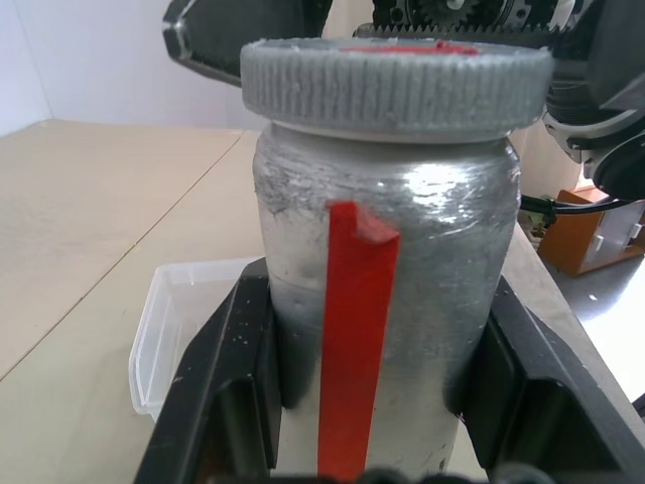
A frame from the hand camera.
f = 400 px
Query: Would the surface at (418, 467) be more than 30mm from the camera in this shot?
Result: yes
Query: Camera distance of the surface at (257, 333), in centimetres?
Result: 6.5
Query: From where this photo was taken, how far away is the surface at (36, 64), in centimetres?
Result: 74.0
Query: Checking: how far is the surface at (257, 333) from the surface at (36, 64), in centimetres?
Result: 94.0
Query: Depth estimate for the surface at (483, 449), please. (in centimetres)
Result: 7.0
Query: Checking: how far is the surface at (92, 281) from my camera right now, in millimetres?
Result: 341
